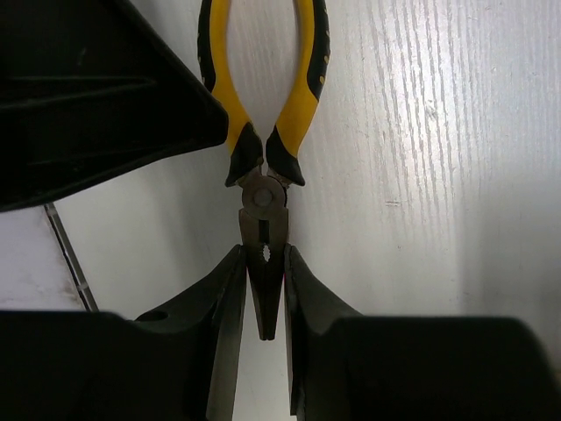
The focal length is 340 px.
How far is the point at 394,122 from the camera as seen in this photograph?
16.9 centimetres

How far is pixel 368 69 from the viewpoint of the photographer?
16.3 cm

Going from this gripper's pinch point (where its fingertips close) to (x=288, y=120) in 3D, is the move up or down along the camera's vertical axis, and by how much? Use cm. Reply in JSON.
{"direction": "up", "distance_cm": 5.6}

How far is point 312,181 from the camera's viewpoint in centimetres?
18.5

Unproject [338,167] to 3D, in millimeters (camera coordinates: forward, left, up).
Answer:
(180, -30, 25)

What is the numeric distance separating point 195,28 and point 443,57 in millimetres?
119

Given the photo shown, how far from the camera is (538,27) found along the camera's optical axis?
14.8cm

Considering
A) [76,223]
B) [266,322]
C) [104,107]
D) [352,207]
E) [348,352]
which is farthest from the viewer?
[76,223]

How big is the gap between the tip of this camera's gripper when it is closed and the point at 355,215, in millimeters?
63

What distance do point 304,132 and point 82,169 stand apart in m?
0.087

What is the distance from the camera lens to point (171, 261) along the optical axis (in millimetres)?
215

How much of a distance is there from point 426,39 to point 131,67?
13.0 cm

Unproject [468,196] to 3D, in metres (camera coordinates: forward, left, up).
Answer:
(0.175, -0.096, 0.010)

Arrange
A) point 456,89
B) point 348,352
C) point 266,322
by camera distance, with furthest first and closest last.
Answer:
1. point 456,89
2. point 266,322
3. point 348,352

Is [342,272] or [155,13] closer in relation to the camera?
[155,13]

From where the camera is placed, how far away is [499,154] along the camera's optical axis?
0.166 meters

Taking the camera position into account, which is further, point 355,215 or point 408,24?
point 355,215

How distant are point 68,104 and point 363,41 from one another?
0.424 feet

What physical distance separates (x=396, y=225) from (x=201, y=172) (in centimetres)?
11.1

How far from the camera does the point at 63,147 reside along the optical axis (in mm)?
90

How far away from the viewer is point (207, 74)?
0.146m

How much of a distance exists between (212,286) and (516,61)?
16.4 cm

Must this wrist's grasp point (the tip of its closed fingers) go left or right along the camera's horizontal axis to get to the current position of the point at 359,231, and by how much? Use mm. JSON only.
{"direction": "right", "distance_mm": 50}

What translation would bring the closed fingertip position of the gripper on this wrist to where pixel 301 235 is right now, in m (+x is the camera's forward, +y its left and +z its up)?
(0.046, -0.018, 0.005)

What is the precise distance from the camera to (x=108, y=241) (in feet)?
0.711

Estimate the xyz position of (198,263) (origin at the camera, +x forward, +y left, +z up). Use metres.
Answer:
(0.212, 0.051, -0.030)
